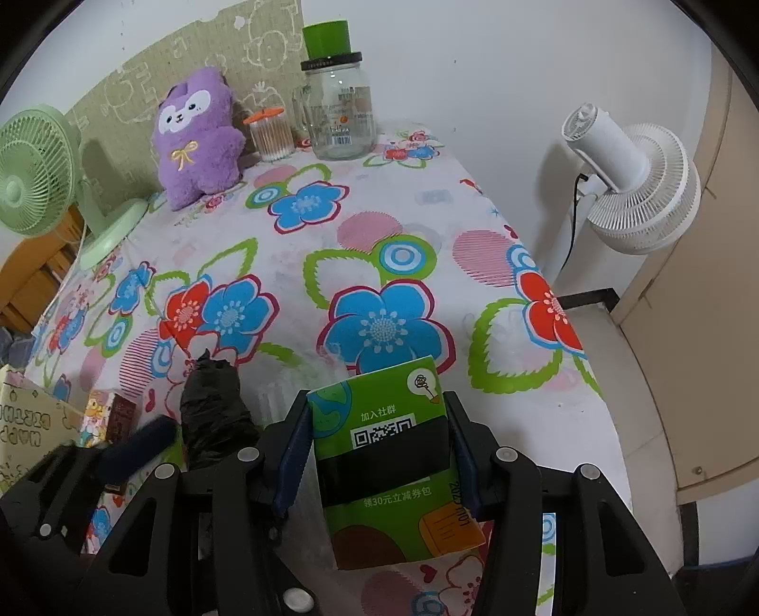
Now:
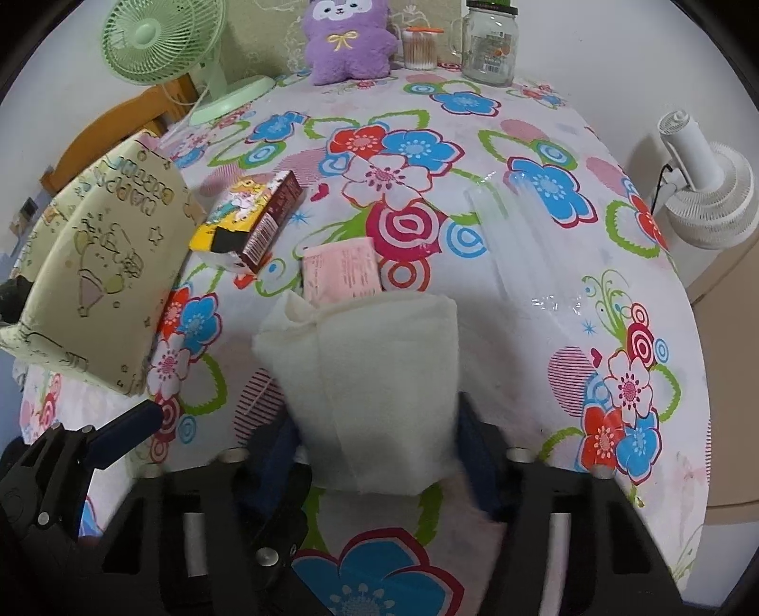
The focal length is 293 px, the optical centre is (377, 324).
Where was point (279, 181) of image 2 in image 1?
[109, 409]
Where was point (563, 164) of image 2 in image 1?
[414, 272]
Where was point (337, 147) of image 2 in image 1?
[165, 329]
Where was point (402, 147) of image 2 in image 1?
[218, 316]
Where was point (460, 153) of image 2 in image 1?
[274, 311]
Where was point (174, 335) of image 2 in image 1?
[94, 536]
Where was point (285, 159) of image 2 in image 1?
[129, 348]
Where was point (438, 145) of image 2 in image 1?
[253, 304]
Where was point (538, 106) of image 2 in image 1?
[400, 172]
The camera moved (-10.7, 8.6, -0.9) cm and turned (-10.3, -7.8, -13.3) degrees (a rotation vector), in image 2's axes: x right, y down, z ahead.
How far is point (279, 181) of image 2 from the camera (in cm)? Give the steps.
In image 1: (109, 409)
Lens distortion: too large to triangulate
Depth by eye ≈ 17.2 cm
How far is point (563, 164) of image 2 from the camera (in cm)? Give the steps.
In image 1: (414, 272)
Lens distortion: too large to triangulate
Depth by eye ≈ 20.1 cm
